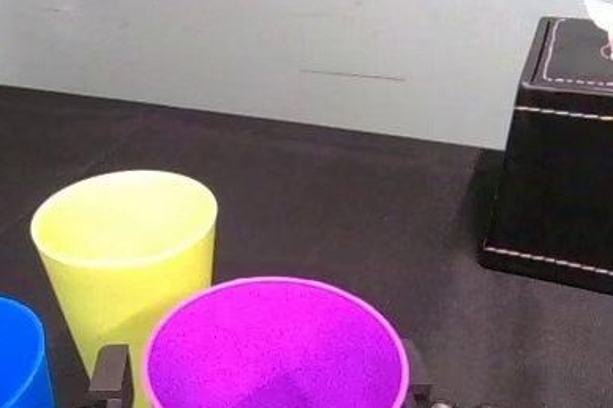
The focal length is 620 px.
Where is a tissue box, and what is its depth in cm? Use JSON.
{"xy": [605, 201], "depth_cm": 26.8}
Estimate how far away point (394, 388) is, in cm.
16.4
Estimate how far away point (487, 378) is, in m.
0.250
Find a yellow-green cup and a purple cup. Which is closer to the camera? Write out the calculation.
Yellow-green cup: at (124, 239), depth ≈ 24.8 cm
Purple cup: at (278, 375), depth ≈ 19.1 cm
Depths: 19.1 < 24.8
Closer: purple cup
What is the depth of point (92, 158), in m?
0.443
